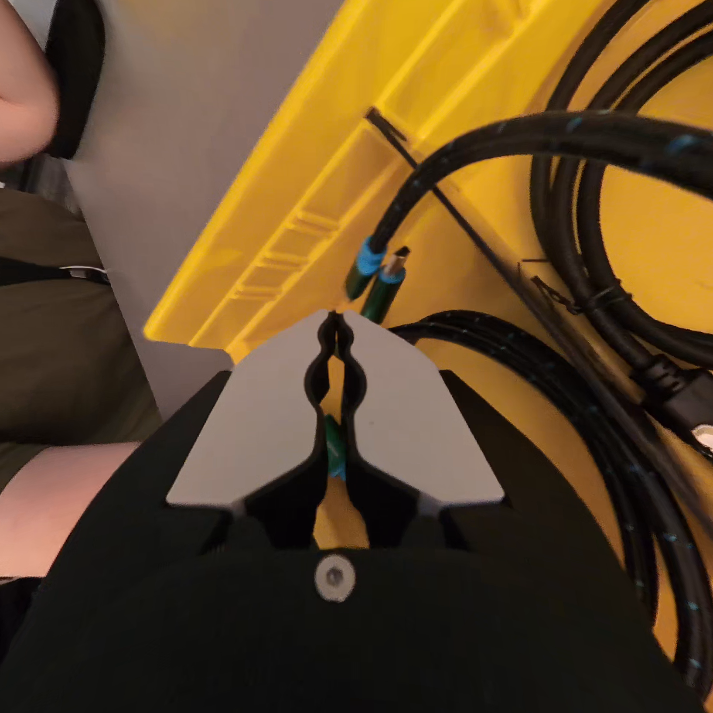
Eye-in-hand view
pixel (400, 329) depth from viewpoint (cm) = 15
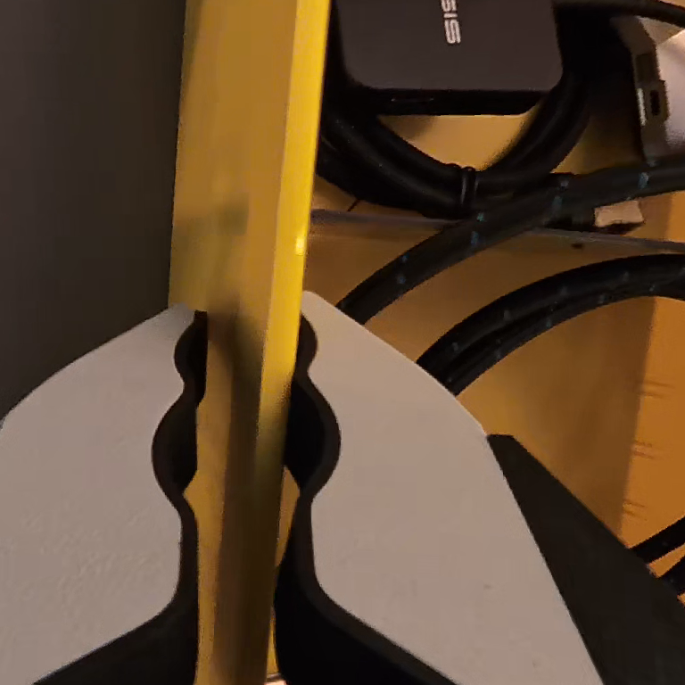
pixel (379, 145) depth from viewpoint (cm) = 19
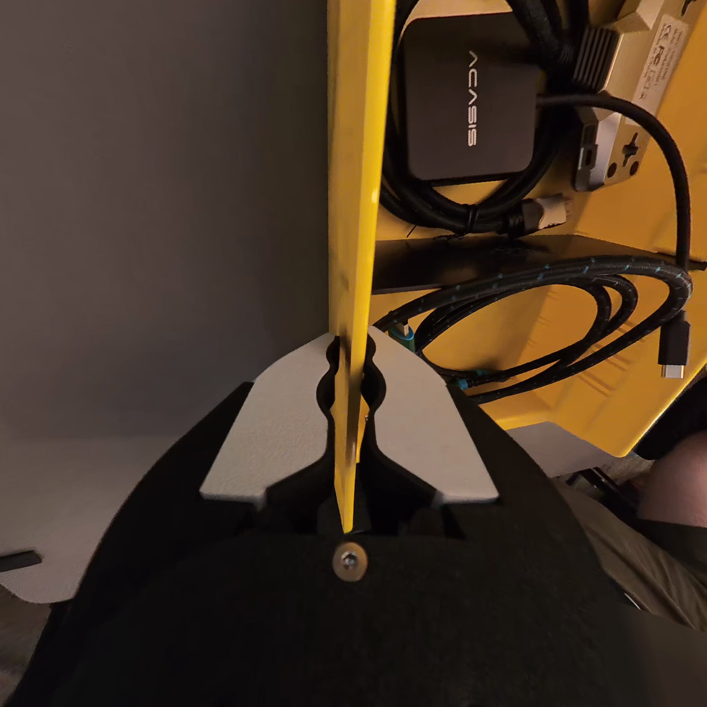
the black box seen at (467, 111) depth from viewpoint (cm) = 14
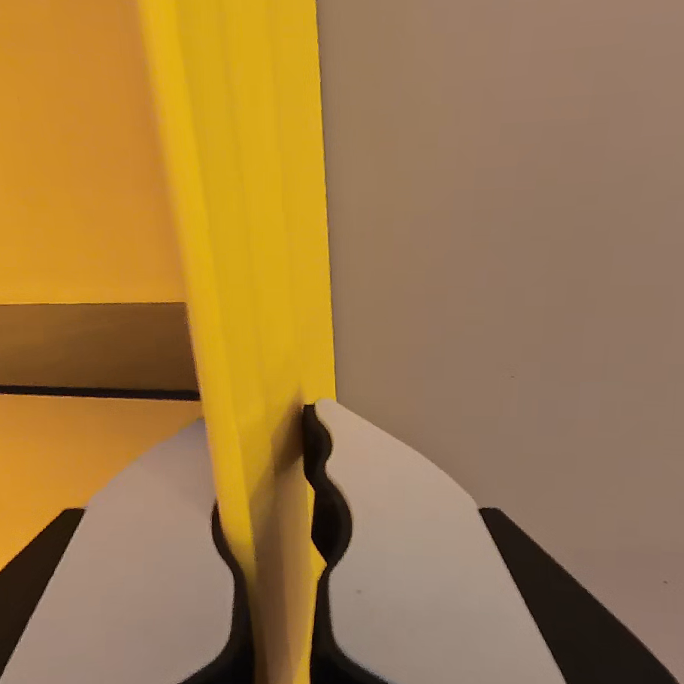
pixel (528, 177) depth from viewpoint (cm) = 16
